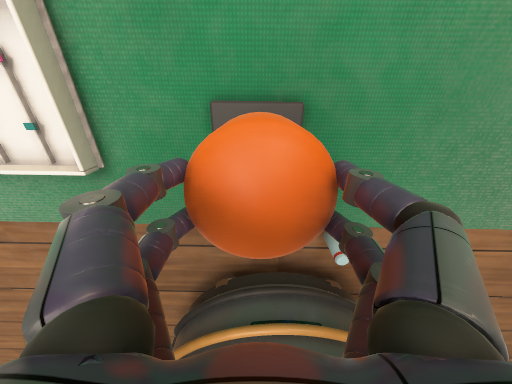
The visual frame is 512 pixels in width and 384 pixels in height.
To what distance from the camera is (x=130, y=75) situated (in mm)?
306

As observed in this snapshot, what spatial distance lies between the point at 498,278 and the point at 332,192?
773 mm

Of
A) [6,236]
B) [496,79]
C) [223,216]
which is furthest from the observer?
[6,236]

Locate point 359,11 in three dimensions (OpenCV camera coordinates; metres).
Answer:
(0.149, -0.261, 0.267)

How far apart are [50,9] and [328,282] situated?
2.375ft

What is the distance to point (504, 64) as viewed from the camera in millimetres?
294

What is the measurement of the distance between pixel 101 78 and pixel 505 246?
3.137 ft

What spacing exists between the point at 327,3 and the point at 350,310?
576 mm

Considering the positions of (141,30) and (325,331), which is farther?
(325,331)

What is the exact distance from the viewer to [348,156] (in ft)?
1.190

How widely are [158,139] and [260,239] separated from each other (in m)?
0.320

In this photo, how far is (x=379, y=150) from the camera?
1.171 ft

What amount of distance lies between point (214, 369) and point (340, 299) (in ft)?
1.586

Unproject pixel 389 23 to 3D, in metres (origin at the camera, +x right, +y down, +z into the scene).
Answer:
(0.197, -0.248, 0.273)

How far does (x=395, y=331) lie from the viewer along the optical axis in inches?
1.50

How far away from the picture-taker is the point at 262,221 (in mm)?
120

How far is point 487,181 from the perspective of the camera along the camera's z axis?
1.258 ft

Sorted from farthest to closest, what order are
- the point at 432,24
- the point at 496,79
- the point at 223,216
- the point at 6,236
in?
the point at 6,236 → the point at 496,79 → the point at 432,24 → the point at 223,216

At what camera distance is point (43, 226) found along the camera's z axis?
452 millimetres

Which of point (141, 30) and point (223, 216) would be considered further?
point (141, 30)

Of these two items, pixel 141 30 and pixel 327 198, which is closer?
pixel 327 198

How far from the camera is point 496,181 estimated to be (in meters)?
0.383

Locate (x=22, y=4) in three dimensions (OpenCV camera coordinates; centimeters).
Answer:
(-30.4, -24.4, 24.1)
